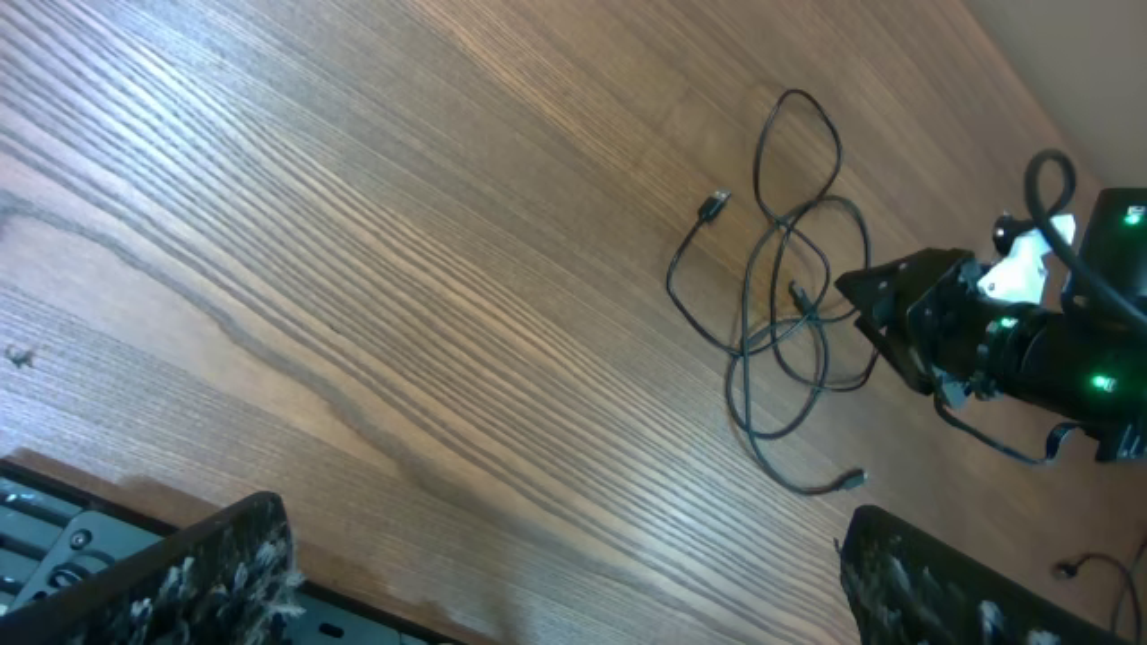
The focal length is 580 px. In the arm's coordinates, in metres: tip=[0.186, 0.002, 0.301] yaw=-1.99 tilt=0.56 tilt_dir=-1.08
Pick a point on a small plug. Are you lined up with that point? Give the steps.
Small plug: pixel (710, 208)
Where the gripper would land: (403, 363)
Error right in the image ≈ 0.243 m
Error up in the image ≈ 0.121 m
Image right, in the arm's axes = (cos(yaw), sin(yaw)) = (cos(-1.99), sin(-1.99)) = (-0.407, -0.913)
Image up, in the arm's axes = (-sin(yaw), cos(yaw)) = (0.913, -0.407)
Move = error right × image right + error up × image up = 0.243 × (-0.407, -0.913) + 0.121 × (0.913, -0.407) = (0.012, -0.271) m
New position = tip + move = (0.186, 0.002) + (0.012, -0.271) = (0.198, -0.269) m
Distance to move = √(0.012² + (-0.271)²) = 0.271 m
Lined up (within 0.02 m)? 0.271 ≥ 0.02, so no
